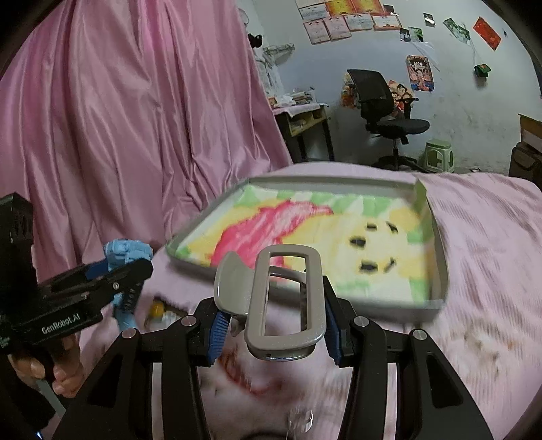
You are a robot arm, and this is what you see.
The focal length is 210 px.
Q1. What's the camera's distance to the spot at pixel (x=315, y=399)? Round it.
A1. roughly 0.12 meters

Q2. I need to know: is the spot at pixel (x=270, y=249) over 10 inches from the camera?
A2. nope

